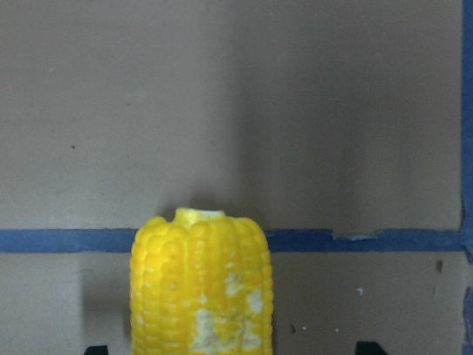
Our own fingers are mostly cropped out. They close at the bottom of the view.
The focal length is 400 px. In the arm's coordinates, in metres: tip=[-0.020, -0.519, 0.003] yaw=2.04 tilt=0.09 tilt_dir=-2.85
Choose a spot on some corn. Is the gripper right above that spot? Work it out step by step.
Corn: at (201, 277)
Where the gripper would land: (228, 353)
Offset right in the picture ≈ -0.011 m
Offset up in the picture ≈ 0.036 m
Picture right, in the arm's axes = (cos(yaw), sin(yaw)) = (cos(2.04), sin(2.04)) = (-0.452, 0.892)
Picture up, in the arm's axes = (-sin(yaw), cos(yaw)) = (-0.892, -0.452)
Move = offset right · picture right + offset up · picture up = -0.011 · (-0.452, 0.892) + 0.036 · (-0.892, -0.452) = (-0.027, -0.026) m
New position = tip + move = (-0.020, -0.519) + (-0.027, -0.026) = (-0.047, -0.545) m
Length of the move = √((-0.027)² + (-0.026)²) = 0.037 m
Lined up (within 0.02 m)? 0.037 ≥ 0.02, so no
